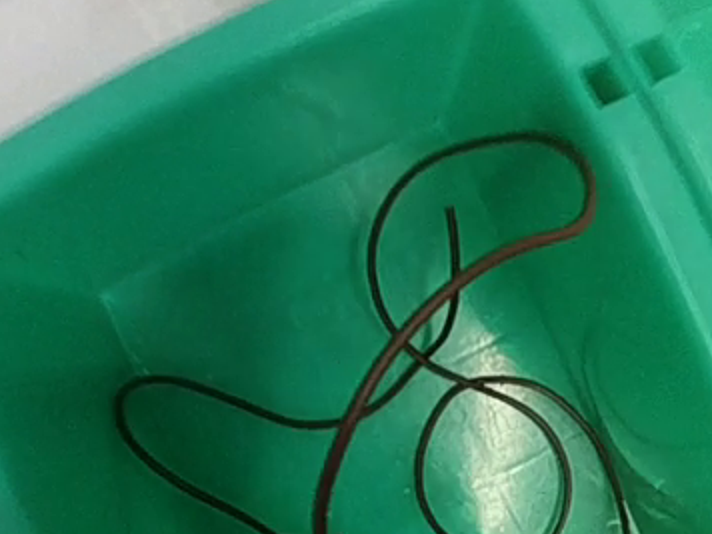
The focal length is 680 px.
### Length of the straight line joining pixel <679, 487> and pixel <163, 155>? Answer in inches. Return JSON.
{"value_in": 4.6}

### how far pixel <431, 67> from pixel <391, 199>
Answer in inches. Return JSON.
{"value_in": 1.8}

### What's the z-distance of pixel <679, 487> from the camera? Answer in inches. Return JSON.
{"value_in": 4.7}

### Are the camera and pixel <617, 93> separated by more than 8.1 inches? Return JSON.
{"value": false}

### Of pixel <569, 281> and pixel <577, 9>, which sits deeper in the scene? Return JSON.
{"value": "pixel <569, 281>"}

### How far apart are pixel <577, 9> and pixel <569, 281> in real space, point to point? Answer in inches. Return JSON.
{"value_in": 2.3}

